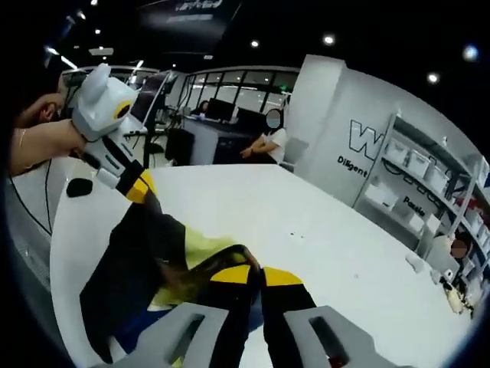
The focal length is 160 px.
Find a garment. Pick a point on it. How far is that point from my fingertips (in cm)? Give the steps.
Where the fingertips would meet: at (267, 257), depth ~ 12.8 cm
Garment: at (279, 137), depth ~ 193.0 cm
Forward = object depth - fingertip depth = 193.0 - 12.8 = 180.2 cm
Right of the fingertips ~ 31.0 cm
Down from the fingertips ~ -73.0 cm
Distance = sqrt(forward**2 + right**2 + down**2) = sqrt(180.2**2 + 31.0**2 + (-73.0)**2) = 196.9 cm
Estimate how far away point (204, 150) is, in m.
2.191
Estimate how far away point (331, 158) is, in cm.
233.4
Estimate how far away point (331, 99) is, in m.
1.932
